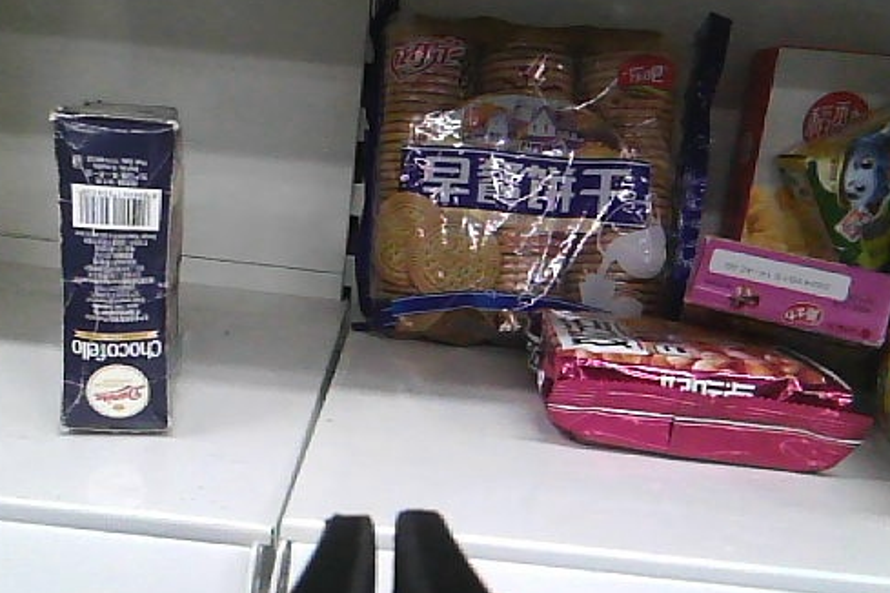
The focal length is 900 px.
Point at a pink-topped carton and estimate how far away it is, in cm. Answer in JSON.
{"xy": [836, 301], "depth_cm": 40.7}
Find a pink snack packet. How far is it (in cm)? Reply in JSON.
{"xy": [654, 384], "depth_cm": 36.0}
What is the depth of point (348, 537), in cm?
10.6
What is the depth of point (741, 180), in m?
0.547
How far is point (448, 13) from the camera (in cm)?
55.9
